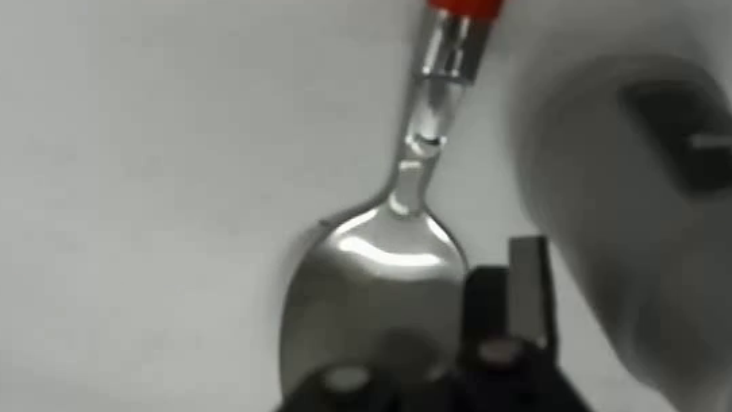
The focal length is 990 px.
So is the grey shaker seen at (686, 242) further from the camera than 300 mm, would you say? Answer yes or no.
no
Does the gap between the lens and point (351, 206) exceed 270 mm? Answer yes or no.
no
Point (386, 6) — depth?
182 mm
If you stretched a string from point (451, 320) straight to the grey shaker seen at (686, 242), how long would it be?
71 mm
